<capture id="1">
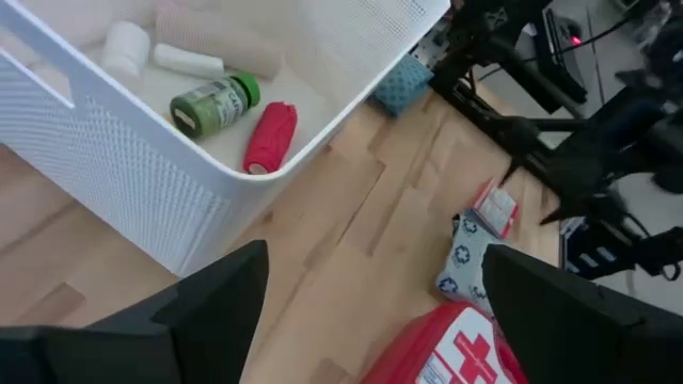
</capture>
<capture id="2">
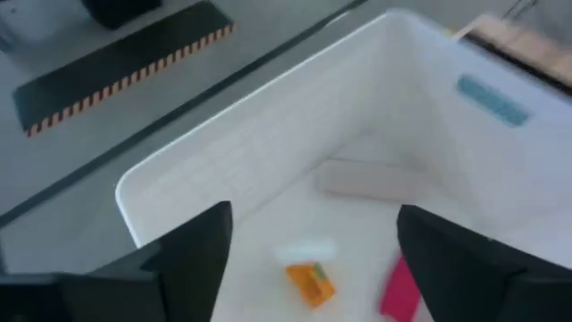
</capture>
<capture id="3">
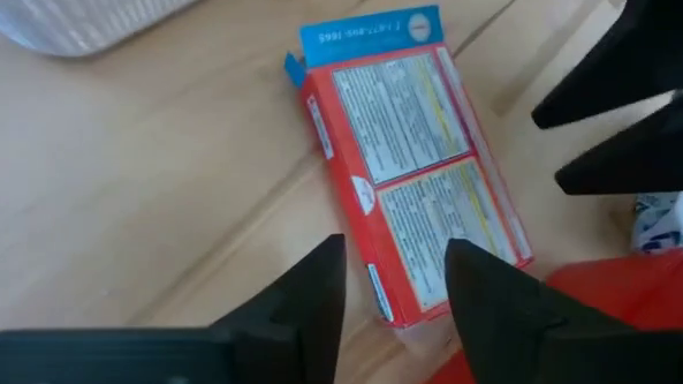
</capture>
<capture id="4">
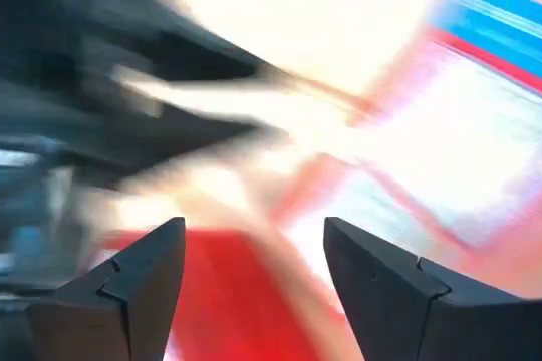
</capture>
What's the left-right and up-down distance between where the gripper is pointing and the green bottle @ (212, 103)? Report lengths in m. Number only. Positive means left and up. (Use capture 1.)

0.158, 0.021

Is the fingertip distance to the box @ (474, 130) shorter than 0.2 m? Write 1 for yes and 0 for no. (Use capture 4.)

1

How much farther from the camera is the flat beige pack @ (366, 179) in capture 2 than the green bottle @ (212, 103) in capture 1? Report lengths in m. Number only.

0.078

